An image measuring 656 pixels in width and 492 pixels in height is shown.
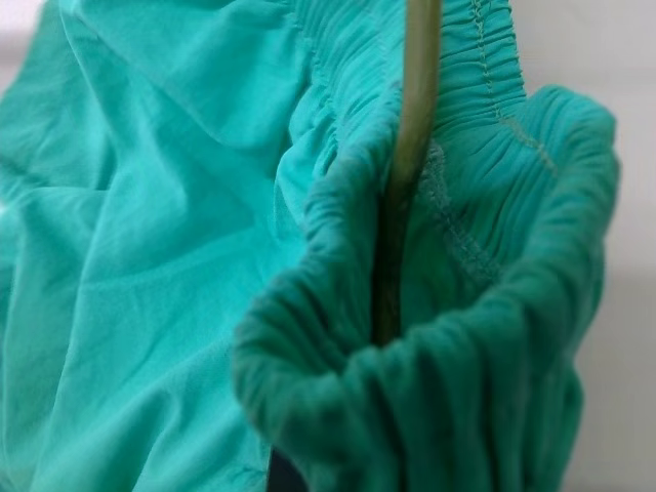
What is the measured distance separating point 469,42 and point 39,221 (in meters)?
0.17

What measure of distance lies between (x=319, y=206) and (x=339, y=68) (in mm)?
63

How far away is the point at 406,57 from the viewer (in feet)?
0.28

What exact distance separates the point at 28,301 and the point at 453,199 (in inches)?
6.55

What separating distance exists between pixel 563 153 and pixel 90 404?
0.519 feet

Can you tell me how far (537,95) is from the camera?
89 mm

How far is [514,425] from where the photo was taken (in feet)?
0.19

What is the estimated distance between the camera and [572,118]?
8.0cm

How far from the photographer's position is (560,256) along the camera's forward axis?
6.1 centimetres

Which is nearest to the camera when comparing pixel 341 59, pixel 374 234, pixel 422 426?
pixel 422 426

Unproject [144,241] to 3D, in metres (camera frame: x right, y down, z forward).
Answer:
(-0.065, -0.002, 0.146)

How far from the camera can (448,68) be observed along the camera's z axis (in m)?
0.10

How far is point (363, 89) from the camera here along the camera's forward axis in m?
0.11

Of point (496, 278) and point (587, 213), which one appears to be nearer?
point (587, 213)

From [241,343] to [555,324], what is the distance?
0.05 meters

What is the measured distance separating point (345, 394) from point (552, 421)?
0.109ft

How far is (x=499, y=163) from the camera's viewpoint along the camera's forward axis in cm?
9.0

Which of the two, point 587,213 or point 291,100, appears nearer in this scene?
point 587,213

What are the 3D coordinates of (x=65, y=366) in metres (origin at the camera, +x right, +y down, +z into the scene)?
(-0.093, 0.043, 0.144)

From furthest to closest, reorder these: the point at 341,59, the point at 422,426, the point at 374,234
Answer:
the point at 341,59
the point at 374,234
the point at 422,426

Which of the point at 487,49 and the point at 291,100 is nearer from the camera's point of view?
the point at 487,49

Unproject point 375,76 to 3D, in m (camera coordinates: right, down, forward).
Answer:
(0.014, -0.046, 0.108)

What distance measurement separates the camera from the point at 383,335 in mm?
85
